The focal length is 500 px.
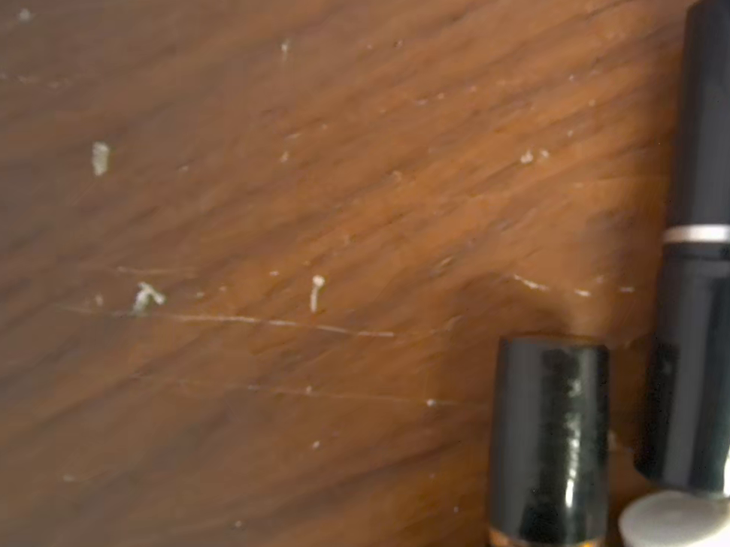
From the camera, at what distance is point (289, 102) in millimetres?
99

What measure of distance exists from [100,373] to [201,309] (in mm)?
21

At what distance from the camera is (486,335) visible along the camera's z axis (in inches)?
3.60

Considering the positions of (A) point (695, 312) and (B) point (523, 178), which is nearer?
(A) point (695, 312)

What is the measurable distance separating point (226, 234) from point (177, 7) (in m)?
0.04

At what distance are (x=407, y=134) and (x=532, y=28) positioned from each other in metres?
0.03

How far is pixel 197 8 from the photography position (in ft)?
0.34

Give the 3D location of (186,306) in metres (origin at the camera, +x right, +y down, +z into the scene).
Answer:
(-0.031, 0.006, 0.103)

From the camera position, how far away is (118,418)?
4.15 inches

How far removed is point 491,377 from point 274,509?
4.7 centimetres

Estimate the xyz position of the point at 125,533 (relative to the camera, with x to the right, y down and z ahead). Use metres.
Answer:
(-0.043, 0.046, 0.105)

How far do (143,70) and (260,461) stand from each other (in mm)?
69

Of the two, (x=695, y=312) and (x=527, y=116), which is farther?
(x=527, y=116)

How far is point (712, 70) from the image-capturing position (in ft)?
0.23

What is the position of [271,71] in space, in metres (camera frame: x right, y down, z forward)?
(-0.015, -0.033, 0.099)

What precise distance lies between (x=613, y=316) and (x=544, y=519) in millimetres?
37

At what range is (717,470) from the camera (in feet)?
0.22

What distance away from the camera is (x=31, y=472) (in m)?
0.11

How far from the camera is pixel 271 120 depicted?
3.92 inches

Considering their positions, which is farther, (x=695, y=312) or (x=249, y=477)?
(x=249, y=477)

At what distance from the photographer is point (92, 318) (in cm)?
10.6
